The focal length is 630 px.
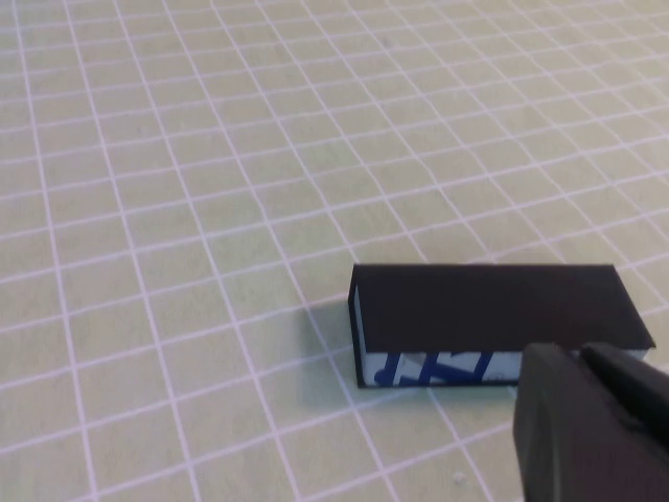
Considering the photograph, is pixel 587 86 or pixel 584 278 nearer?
pixel 584 278

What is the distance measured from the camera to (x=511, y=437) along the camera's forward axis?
368mm

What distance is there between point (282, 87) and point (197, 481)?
378 millimetres

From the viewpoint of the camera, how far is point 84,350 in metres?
0.385

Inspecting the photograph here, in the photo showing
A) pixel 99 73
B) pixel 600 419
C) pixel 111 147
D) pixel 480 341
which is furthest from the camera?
pixel 99 73

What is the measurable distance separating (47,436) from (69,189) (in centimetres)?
20.1

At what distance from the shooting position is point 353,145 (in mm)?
541

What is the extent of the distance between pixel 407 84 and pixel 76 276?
1.175 ft

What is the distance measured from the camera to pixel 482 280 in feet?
1.267

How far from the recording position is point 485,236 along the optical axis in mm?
479

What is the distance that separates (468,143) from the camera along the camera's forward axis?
0.557 meters

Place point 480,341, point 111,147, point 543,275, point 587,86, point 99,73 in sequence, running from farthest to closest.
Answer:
point 587,86, point 99,73, point 111,147, point 543,275, point 480,341

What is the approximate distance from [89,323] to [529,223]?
32.8 centimetres

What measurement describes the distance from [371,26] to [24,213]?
40.9cm

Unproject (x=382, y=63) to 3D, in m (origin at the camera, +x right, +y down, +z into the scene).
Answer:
(0.051, -0.198, 0.634)

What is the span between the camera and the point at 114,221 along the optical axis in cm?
45.8

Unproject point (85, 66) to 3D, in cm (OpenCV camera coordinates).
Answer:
(-22.5, -17.9, 58.4)

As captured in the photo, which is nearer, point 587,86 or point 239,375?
point 239,375

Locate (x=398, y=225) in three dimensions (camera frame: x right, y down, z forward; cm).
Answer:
(5.2, -2.7, 48.0)

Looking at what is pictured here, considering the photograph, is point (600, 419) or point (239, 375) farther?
point (239, 375)

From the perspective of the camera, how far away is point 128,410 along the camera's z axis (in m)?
0.361

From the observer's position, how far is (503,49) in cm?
67.2

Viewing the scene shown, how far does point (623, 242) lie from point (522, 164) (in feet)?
0.350
